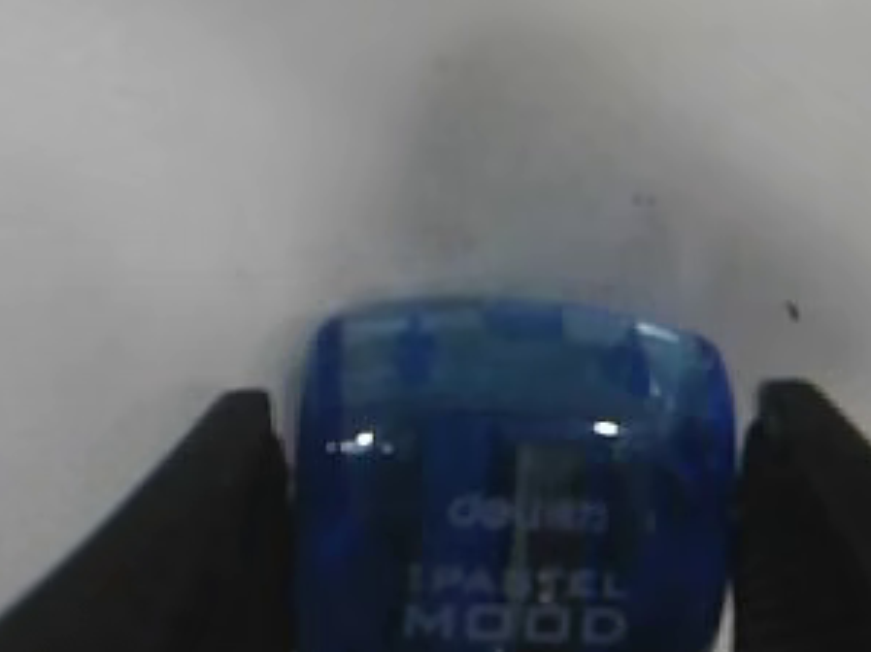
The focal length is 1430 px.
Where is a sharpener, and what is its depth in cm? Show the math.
Pixel: (508, 545)
Edges: (295, 557), (729, 557)
Size in pixels = 729 - 295 = 434 px
True size: about 3.4 cm
Depth = focal length * true size / size in pixels = 1430 * 3.4 / 434 = 11.2 cm
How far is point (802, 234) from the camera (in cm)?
12.7
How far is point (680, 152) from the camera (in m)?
0.126
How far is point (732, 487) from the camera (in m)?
0.116
